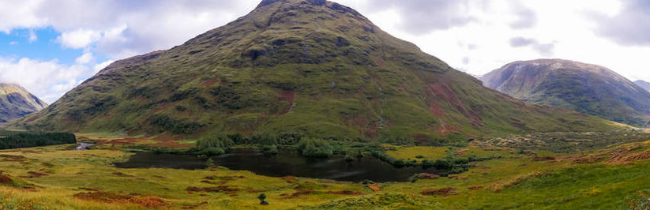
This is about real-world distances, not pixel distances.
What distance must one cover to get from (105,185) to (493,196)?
65.7m

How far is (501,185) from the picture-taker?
4330cm

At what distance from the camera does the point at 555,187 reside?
116 feet

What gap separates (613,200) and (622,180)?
9839mm

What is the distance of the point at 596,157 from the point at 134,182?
3640 inches

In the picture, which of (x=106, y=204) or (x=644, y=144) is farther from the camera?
(x=644, y=144)

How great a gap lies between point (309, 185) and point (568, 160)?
58926mm

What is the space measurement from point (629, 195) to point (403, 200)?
65.1ft

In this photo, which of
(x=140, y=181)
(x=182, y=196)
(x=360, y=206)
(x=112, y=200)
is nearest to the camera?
(x=112, y=200)

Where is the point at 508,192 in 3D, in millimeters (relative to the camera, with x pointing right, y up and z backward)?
(21760, -10379, -39375)

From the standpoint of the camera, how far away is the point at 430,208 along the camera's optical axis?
34825 millimetres

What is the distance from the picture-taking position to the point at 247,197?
5860 centimetres

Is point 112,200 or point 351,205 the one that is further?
point 351,205

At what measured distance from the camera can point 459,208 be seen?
33.4m

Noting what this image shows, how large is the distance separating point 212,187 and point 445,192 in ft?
161

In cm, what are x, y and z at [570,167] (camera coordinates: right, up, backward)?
(2964, -758, -4027)

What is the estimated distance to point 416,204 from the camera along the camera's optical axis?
36128 mm

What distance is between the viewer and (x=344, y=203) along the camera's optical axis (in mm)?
38685

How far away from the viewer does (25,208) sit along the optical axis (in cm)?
1588

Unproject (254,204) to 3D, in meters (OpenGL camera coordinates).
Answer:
(-9.55, -13.47, -43.37)

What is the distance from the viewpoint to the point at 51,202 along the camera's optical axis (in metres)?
19.7

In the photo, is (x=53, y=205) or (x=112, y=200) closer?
(x=53, y=205)

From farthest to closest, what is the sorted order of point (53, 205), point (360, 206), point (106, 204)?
point (360, 206), point (106, 204), point (53, 205)
